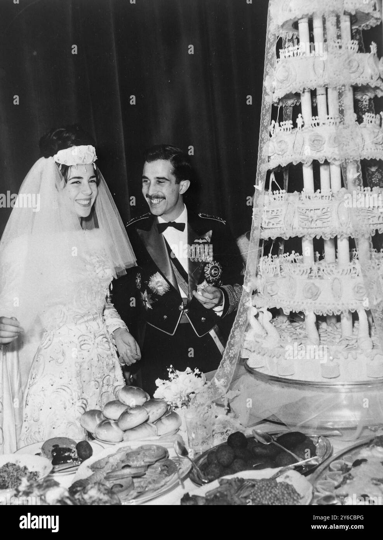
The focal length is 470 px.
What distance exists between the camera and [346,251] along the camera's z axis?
219 cm

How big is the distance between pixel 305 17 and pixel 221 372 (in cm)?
174

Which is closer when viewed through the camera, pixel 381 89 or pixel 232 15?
pixel 381 89

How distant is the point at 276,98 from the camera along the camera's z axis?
2.27 m

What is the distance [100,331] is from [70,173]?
866 mm

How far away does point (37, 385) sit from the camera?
96.8 inches

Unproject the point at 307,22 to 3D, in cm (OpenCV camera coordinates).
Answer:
(54, -114, 219)

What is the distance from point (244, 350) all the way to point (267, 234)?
2.01ft

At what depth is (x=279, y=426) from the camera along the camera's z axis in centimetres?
232

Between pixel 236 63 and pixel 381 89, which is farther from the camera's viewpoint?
pixel 236 63

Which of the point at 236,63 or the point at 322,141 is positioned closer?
the point at 322,141

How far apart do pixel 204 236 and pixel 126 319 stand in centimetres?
65

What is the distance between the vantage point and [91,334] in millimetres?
2516

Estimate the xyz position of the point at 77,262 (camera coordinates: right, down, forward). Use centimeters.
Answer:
(-61, -4, 253)

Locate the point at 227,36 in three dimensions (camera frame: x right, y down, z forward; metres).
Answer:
(0.20, -1.30, 2.64)

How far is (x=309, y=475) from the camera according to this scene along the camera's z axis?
1924 mm

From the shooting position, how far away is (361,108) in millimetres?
2338

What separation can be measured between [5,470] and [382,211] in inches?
81.2

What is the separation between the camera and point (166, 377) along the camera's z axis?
2744 mm

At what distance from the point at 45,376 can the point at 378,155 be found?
1952mm

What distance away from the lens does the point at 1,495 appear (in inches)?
84.9
